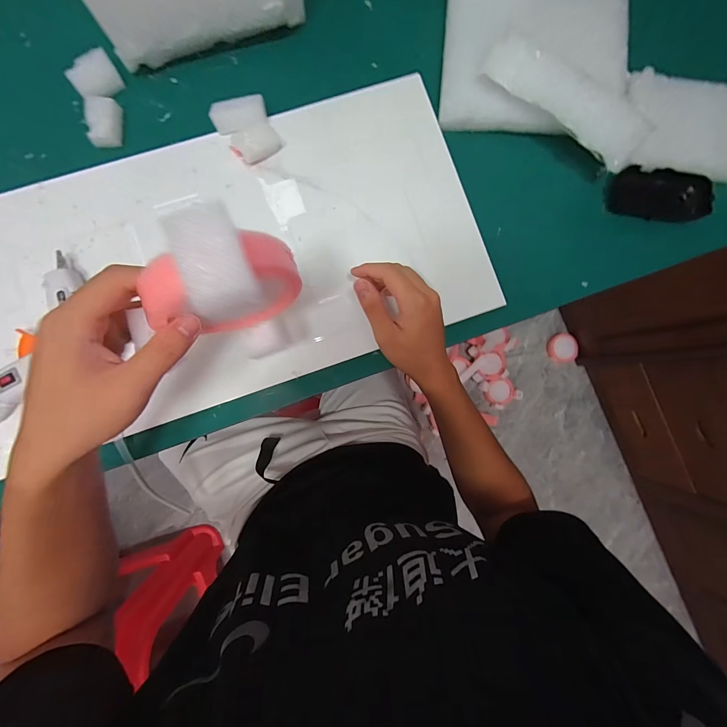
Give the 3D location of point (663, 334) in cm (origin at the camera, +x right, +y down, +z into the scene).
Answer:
(84.0, -8.1, 92.2)

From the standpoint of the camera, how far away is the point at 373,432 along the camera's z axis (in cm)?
53.3

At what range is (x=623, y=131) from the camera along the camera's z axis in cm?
36.6

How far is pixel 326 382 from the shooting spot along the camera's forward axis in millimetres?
373

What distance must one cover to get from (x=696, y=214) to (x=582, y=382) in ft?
3.02

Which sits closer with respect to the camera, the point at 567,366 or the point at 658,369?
the point at 658,369

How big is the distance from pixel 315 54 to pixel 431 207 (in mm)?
244

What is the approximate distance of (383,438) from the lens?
532 millimetres

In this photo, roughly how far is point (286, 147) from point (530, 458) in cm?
119.3

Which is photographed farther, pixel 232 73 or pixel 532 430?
pixel 532 430

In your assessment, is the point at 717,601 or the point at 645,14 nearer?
the point at 645,14

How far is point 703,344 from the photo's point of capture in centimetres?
82.3

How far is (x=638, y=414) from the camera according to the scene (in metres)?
1.04

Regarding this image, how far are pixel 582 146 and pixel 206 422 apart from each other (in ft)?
1.75

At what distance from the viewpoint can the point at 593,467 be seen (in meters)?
1.17

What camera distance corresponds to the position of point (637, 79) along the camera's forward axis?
0.41 meters

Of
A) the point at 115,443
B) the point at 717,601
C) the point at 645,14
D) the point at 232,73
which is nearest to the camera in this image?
the point at 115,443

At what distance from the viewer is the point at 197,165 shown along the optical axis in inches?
14.65

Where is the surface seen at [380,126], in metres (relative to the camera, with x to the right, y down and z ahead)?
(0.020, -0.277, 0.386)

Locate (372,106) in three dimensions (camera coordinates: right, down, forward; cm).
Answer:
(1.1, -30.1, 38.6)

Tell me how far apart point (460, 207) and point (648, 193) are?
245 millimetres

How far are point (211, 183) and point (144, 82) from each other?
0.16 metres

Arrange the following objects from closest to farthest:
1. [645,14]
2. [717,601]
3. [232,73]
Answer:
[232,73]
[645,14]
[717,601]
